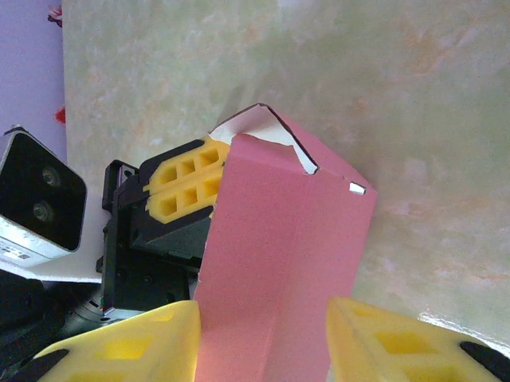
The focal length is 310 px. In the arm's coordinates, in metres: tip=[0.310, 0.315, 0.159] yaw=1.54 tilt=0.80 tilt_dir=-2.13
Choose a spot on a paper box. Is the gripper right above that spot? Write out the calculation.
Paper box: at (292, 212)
Spot straight below the gripper: (263, 312)
Error right in the image ~ 0.006 m
Error up in the image ~ 0.030 m
Image right, in the arm's axes = (cos(yaw), sin(yaw)) = (cos(1.54), sin(1.54)) = (0.031, 1.000)
Image up, in the arm's axes = (-sin(yaw), cos(yaw)) = (-1.000, 0.031)
Move = error right * image right + error up * image up = 0.006 * (0.031, 1.000) + 0.030 * (-1.000, 0.031) = (-0.030, 0.007) m
Goal = tip + move = (0.310, 0.315) + (-0.030, 0.007) = (0.280, 0.322) m
Distance to move = sqrt((-0.030)**2 + 0.007**2) = 0.031 m
Lined up (within 0.02 m)? 0.031 >= 0.02, so no
